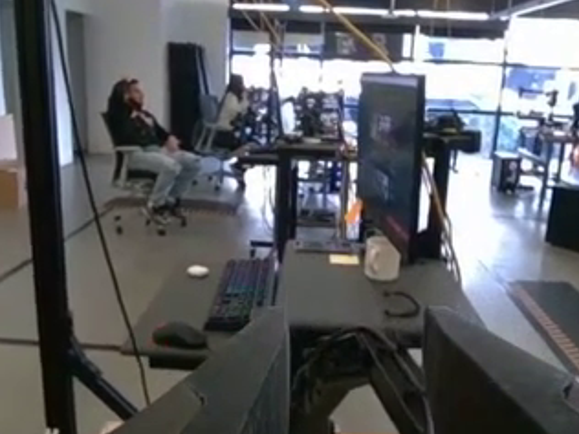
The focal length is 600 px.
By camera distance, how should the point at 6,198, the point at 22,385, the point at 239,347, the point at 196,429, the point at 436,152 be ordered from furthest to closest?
the point at 6,198 > the point at 22,385 > the point at 436,152 > the point at 239,347 > the point at 196,429

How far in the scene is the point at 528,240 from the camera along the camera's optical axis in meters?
5.509

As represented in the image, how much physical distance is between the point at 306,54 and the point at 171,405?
6.172 meters

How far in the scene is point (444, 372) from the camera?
0.094 meters

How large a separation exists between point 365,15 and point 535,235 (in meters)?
2.832

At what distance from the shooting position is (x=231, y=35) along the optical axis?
20.429 feet

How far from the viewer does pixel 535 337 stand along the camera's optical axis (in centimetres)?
355.3

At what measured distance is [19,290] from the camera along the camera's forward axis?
13.021 ft

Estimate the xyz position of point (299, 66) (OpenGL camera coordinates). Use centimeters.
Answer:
(10.9, 152.1, -605.9)

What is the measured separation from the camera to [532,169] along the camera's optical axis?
621.0 cm

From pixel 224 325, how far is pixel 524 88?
5.609 meters

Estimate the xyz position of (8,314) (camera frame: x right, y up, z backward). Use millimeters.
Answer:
(-1681, -582, -3593)

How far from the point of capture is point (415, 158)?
116.4 centimetres

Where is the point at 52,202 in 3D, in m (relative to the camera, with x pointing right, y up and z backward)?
(-0.325, 0.020, -0.826)

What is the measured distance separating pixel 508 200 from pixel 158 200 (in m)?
3.693

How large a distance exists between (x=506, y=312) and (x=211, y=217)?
9.381ft

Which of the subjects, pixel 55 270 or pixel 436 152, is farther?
pixel 436 152

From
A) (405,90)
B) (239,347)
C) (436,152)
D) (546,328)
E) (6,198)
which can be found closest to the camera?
(239,347)

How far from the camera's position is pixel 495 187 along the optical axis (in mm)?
6324

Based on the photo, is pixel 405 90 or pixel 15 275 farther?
pixel 15 275

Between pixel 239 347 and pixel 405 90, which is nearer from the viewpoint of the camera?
pixel 239 347

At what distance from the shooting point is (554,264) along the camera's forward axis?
490.0cm

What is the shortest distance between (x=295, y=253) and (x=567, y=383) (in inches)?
63.21
